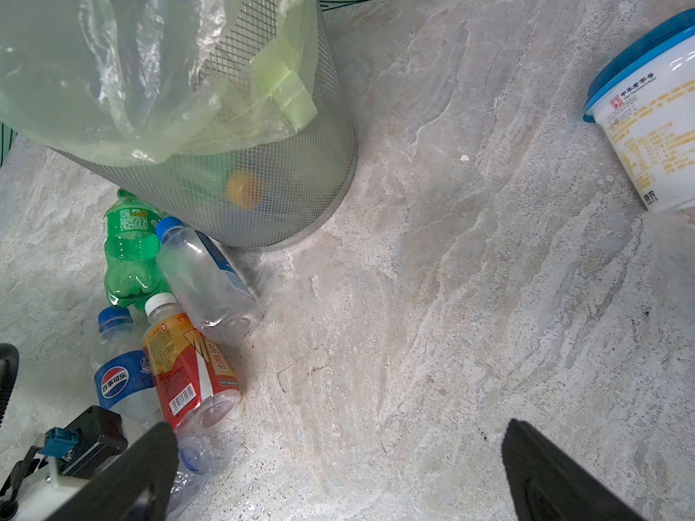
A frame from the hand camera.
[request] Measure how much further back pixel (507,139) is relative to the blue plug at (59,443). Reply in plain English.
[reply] Roughly 10.7 cm.
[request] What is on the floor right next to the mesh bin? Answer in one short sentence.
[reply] Several plastic bottles are next to the mesh bin.
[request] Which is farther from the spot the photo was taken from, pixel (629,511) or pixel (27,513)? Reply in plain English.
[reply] Pixel (27,513) is the more distant one.
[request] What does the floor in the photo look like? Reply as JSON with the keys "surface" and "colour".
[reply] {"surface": "stone-like floor", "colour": "grey"}
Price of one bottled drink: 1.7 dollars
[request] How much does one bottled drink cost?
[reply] One bottled drink costs 1.7 dollars.
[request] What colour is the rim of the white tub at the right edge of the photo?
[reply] Blue
